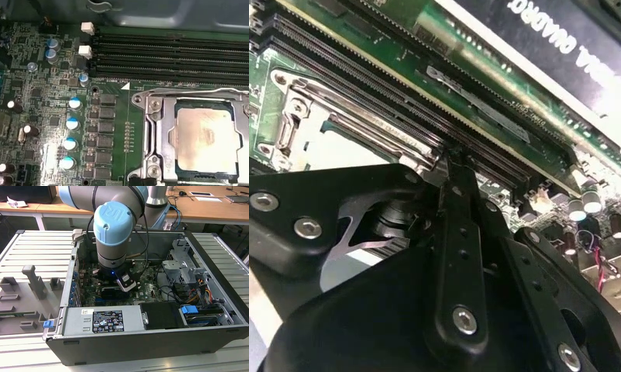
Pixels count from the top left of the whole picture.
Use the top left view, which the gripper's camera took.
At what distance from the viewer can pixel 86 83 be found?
0.609ft

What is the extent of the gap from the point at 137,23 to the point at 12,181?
5.87 inches

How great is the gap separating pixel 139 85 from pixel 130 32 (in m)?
0.047

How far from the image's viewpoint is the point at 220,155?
16.7 centimetres

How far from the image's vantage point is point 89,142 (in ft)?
0.572

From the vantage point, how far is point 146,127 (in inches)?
6.93

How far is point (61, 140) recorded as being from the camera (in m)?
0.175

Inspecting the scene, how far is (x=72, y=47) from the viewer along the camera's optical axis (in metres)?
0.200

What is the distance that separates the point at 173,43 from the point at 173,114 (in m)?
0.058

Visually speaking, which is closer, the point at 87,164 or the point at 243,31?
the point at 87,164

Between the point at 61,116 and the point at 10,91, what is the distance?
0.044 meters

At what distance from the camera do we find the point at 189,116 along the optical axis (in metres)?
0.175

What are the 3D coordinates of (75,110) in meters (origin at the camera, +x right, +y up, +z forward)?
(-0.036, -0.013, 0.182)

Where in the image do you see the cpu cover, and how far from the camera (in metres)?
[159,129], 0.174 metres

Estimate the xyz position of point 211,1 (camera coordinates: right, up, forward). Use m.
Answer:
(0.062, 0.065, 0.177)

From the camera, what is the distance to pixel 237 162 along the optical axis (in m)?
0.166

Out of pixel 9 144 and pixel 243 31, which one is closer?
pixel 9 144

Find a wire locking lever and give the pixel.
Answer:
[198, 91]
